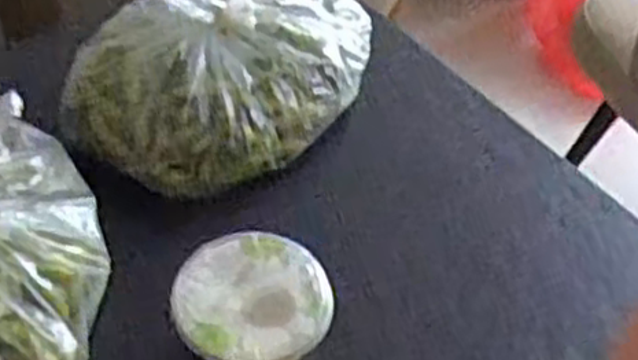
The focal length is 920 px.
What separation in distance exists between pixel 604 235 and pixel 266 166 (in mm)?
238

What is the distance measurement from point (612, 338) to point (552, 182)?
12.6 cm

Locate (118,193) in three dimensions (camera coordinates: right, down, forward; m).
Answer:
(-0.142, 0.009, 0.647)

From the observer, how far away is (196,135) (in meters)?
0.670

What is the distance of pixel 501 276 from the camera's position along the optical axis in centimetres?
64.4

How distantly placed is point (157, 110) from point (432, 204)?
0.212m

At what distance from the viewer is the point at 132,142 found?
678 mm

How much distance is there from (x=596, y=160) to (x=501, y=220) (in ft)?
3.674

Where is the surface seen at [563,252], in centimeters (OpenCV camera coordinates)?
(16.5, 4.9, 65.1)

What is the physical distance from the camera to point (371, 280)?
0.639m

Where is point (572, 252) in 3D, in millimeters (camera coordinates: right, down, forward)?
(171, 49, 650)

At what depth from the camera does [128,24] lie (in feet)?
2.350

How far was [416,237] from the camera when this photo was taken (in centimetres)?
66.4

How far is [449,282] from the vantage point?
64.1 centimetres

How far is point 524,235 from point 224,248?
22.1 cm

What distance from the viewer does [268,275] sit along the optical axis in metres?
0.559

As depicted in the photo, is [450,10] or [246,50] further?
[450,10]

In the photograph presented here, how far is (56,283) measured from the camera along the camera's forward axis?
55.7 centimetres

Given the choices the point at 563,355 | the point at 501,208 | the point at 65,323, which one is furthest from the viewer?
the point at 501,208

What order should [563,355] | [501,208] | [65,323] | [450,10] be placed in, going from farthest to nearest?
[450,10] > [501,208] > [563,355] > [65,323]

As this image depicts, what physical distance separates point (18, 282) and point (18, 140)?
12.6 cm

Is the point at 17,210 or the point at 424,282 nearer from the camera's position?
the point at 17,210

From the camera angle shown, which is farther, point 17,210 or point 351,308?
point 351,308
